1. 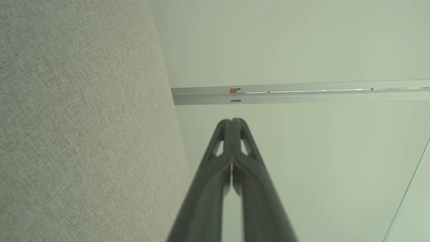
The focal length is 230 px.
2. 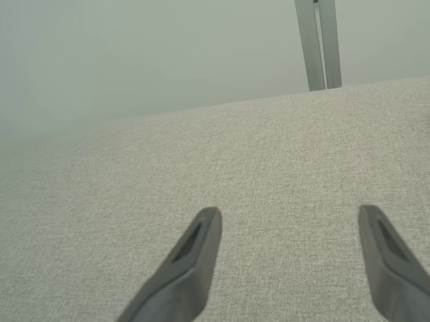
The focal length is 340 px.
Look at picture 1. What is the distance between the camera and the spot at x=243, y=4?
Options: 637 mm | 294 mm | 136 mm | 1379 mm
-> 637 mm
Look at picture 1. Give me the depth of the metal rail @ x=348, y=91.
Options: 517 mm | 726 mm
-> 726 mm
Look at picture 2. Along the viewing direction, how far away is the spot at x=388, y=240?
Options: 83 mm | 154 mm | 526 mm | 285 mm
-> 83 mm
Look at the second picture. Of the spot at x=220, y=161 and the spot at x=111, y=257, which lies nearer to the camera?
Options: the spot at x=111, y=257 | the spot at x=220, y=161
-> the spot at x=111, y=257
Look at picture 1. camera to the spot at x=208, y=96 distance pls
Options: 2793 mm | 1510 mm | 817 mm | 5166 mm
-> 817 mm
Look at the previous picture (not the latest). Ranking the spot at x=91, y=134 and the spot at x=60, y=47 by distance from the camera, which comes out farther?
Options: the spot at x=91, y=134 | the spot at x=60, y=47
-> the spot at x=91, y=134
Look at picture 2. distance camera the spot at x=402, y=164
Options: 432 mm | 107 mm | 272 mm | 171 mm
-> 272 mm
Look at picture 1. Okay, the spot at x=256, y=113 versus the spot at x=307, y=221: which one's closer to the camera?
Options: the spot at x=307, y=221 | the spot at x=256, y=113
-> the spot at x=256, y=113
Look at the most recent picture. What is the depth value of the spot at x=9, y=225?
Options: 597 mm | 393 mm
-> 393 mm
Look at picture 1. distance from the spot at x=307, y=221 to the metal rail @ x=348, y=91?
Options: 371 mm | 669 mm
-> 669 mm
